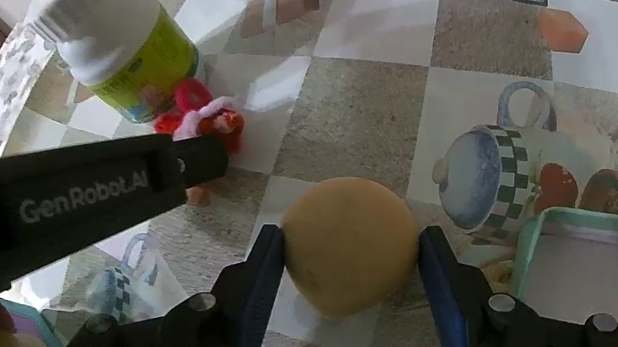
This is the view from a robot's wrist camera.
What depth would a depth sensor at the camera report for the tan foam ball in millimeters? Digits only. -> 113
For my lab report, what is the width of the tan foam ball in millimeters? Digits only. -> 45
